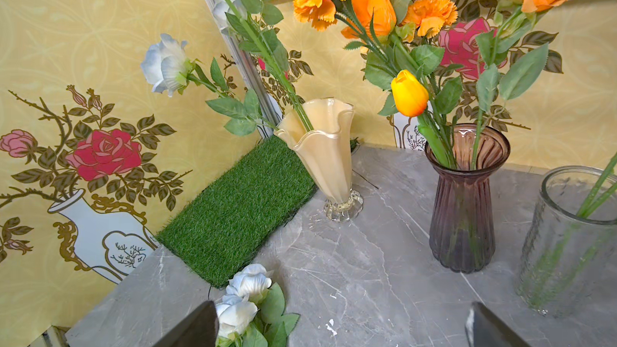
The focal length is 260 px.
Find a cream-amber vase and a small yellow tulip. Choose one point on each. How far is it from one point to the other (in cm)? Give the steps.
Cream-amber vase: at (320, 146), depth ≈ 42.7 cm
Small yellow tulip: at (409, 92), depth ≈ 25.6 cm
Difference across the image ≈ 10.6 cm
Depth difference = 42.7 - 25.6 = 17.1 cm
Straight-line distance = √(difference across the image² + depth difference²) = √(10.6² + 17.1²) = 20.1 cm
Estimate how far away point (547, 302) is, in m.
0.332
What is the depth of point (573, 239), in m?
0.260
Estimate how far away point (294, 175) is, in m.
0.713
